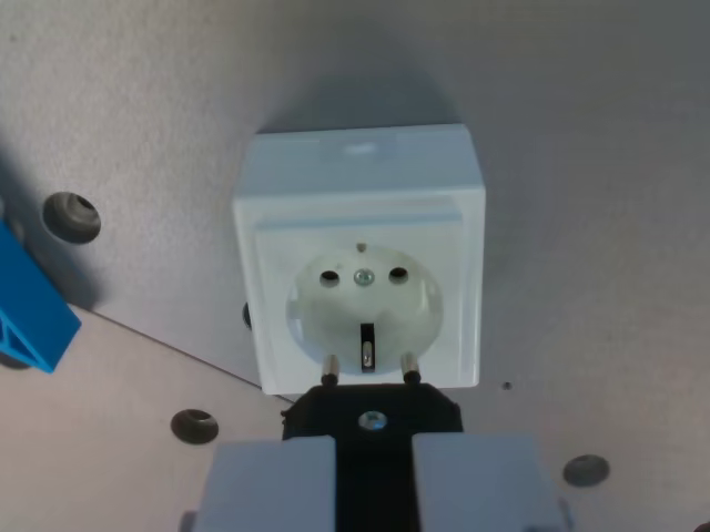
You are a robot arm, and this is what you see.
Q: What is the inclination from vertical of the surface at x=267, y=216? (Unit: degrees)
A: ~71°
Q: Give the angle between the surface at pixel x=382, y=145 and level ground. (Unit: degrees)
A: ~89°
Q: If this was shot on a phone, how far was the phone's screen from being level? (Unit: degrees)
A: ~30°
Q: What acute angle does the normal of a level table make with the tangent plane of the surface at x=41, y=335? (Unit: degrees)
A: ~1°
